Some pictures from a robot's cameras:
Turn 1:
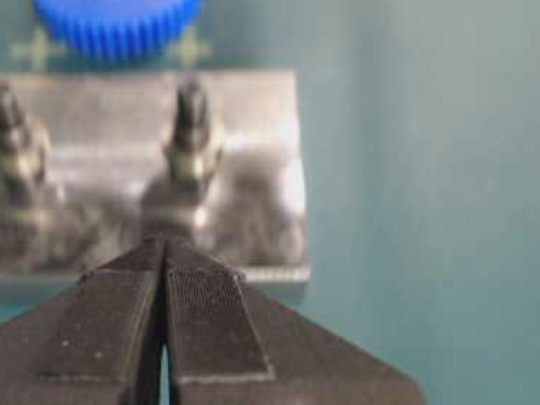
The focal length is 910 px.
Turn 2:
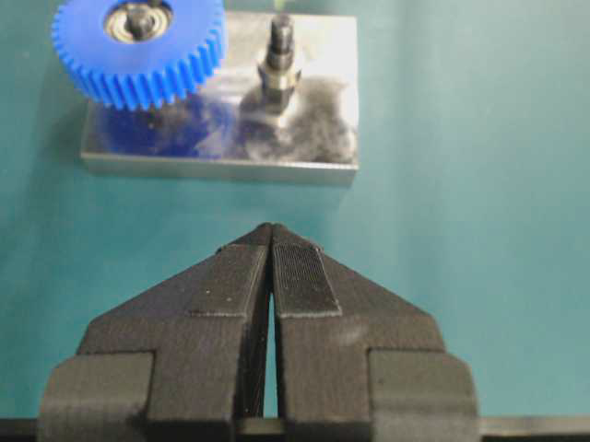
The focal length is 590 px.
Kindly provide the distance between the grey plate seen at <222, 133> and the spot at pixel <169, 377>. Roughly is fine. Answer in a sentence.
A string stretched from the grey plate seen at <222, 133> to the spot at pixel <169, 377> would measure 21cm.
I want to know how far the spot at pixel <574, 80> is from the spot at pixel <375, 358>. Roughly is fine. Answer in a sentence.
The actual distance between the spot at pixel <574, 80> and the spot at pixel <375, 358> is close to 30cm.
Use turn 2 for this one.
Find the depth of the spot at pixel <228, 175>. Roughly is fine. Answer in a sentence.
The camera sees the spot at pixel <228, 175> at a depth of 29cm.
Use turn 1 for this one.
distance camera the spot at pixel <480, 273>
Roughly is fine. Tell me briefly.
The depth of the spot at pixel <480, 273> is 34cm.
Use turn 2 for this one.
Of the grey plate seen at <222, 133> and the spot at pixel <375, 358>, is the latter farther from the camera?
No
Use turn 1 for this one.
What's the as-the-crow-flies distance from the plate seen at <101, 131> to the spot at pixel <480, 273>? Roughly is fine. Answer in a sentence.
The Euclidean distance from the plate seen at <101, 131> to the spot at pixel <480, 273> measures 15cm.
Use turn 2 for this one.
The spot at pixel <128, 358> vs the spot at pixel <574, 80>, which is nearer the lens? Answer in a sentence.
Between the spot at pixel <128, 358> and the spot at pixel <574, 80>, the one more in the foreground is the spot at pixel <128, 358>.
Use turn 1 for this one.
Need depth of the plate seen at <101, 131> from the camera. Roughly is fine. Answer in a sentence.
The image puts the plate seen at <101, 131> at a depth of 34cm.
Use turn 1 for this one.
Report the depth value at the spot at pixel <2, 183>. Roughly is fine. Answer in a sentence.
In camera coordinates, the spot at pixel <2, 183> has a depth of 32cm.
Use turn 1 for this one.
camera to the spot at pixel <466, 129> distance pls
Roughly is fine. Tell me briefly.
The spot at pixel <466, 129> is at a depth of 37cm.
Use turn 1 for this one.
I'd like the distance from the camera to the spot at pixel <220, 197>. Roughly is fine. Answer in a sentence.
The z-distance from the camera to the spot at pixel <220, 197> is 33cm.
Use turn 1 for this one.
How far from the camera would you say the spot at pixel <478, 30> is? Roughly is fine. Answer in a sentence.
From where the picture was taken, the spot at pixel <478, 30> is about 39cm away.
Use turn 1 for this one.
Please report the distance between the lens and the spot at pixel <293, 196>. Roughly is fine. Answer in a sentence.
The z-distance from the camera to the spot at pixel <293, 196> is 33cm.
